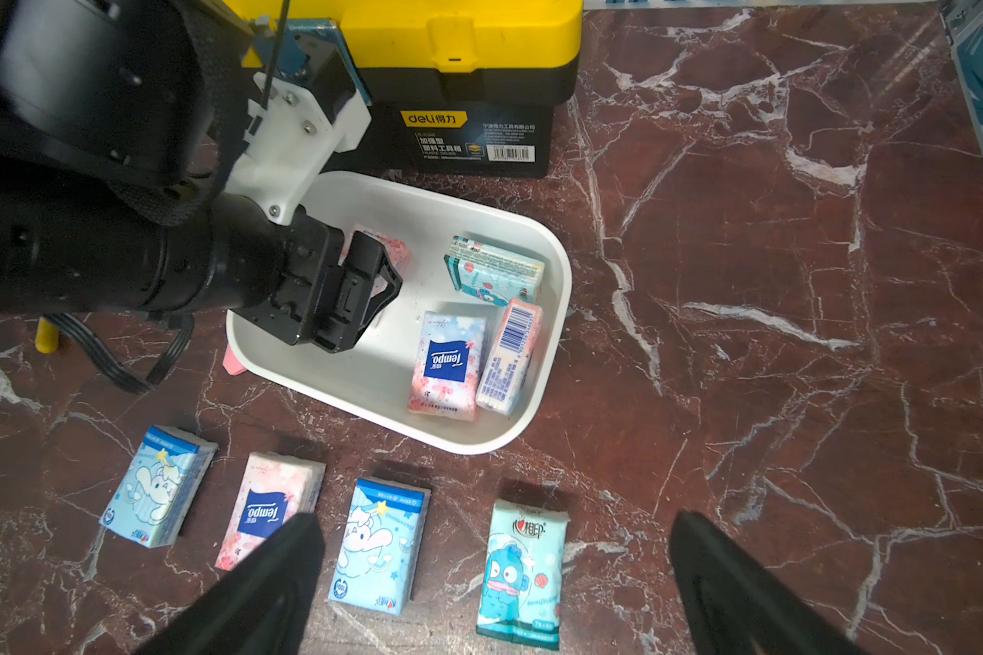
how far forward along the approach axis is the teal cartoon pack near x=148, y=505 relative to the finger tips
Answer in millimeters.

Approximately 130 mm

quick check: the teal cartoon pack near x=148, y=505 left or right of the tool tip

Left

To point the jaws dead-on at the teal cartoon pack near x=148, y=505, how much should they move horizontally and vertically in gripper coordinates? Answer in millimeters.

266 mm to the left, then 157 mm down

